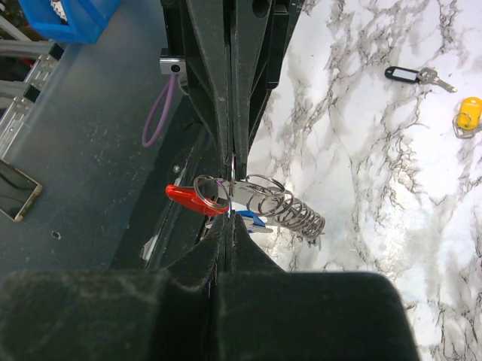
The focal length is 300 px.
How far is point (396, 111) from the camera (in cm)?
39.6
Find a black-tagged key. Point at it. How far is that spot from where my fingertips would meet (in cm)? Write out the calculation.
Where the fingertips would meet: at (230, 221), depth ≈ 14.9 cm
Black-tagged key: at (395, 73), depth ≈ 41.2 cm
Forward = object depth - fingertip depth = 41.2 - 14.9 = 26.3 cm
Right of the fingertips ≈ 22.1 cm
Down from the fingertips ≈ -17.3 cm
Total distance = √(forward² + right² + down²) = √(26.3² + 22.1² + (-17.3)²) = 38.5 cm
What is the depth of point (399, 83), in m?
0.409
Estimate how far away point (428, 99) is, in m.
0.388
